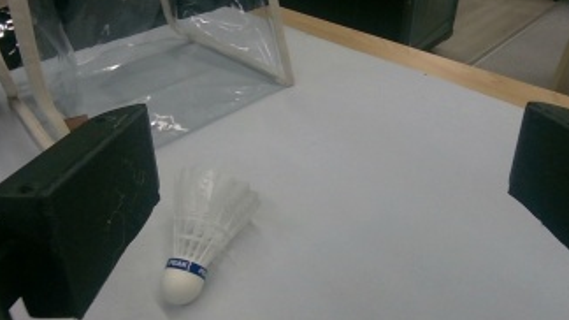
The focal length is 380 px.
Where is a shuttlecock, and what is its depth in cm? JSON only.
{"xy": [215, 199], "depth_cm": 24.5}
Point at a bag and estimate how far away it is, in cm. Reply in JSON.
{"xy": [125, 4], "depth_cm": 48.0}
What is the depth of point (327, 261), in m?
0.261
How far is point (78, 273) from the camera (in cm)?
6.4
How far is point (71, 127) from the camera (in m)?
0.303
